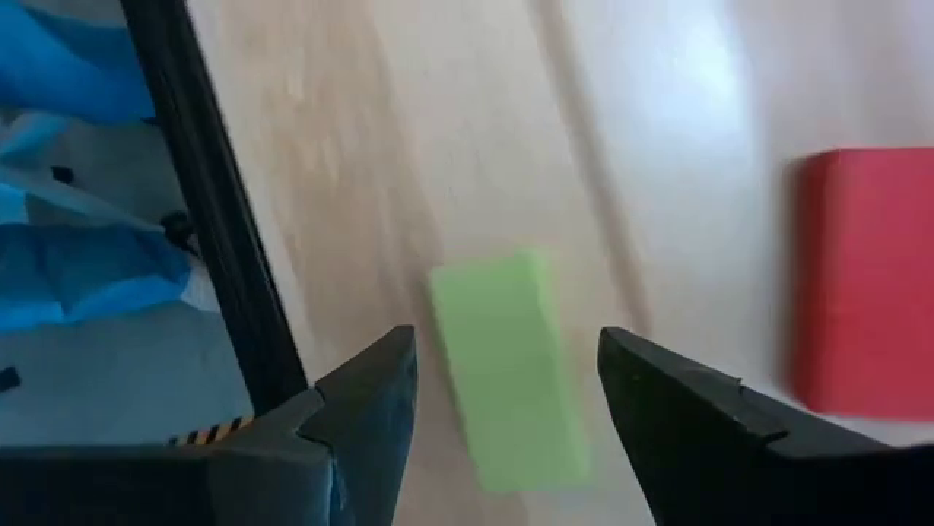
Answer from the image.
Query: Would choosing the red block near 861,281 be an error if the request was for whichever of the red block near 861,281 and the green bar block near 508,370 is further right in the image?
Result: no
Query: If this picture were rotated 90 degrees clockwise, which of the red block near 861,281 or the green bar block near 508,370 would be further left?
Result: the green bar block
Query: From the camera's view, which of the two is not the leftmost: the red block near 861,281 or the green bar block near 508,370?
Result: the red block
